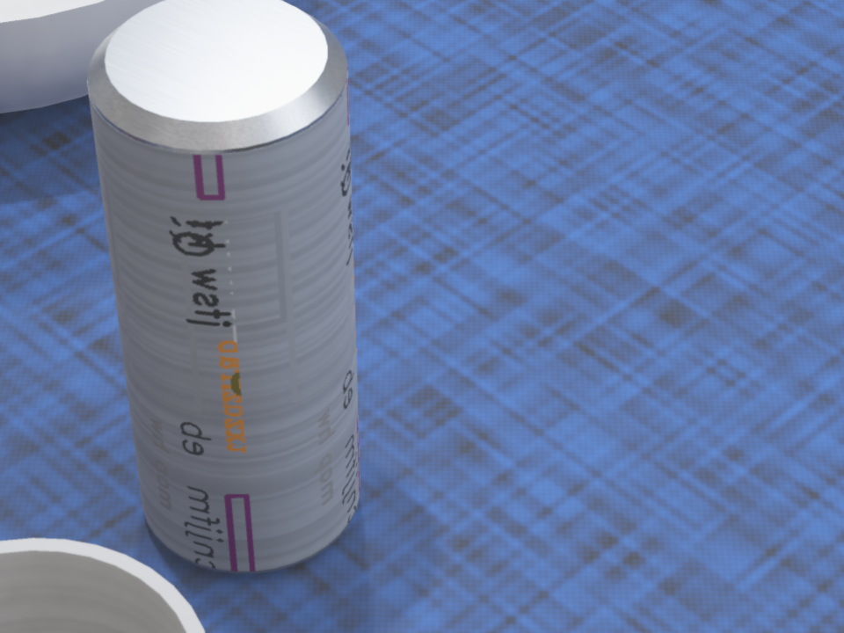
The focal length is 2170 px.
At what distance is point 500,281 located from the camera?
23.21 inches

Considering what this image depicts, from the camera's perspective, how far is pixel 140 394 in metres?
0.48

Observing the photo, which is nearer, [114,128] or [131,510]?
[114,128]

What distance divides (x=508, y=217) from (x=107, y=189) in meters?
0.19

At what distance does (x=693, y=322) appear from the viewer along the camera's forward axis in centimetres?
57.8

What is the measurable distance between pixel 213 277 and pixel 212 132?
3.6 centimetres

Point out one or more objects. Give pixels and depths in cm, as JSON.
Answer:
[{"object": "can", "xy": [233, 274], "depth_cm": 44.4}]

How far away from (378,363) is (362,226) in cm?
5.6

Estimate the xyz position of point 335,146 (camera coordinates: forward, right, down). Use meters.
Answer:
(0.441, -0.018, -0.035)

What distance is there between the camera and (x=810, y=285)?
58.8cm

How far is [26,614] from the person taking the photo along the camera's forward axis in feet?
1.36

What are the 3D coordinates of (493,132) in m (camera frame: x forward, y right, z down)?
(0.638, 0.021, -0.054)

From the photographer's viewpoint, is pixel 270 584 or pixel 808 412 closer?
pixel 270 584

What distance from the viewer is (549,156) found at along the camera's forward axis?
630 millimetres

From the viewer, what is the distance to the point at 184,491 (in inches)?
19.41

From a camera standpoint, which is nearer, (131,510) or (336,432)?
(336,432)

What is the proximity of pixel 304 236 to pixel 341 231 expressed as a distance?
14 millimetres

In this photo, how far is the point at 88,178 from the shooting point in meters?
0.62
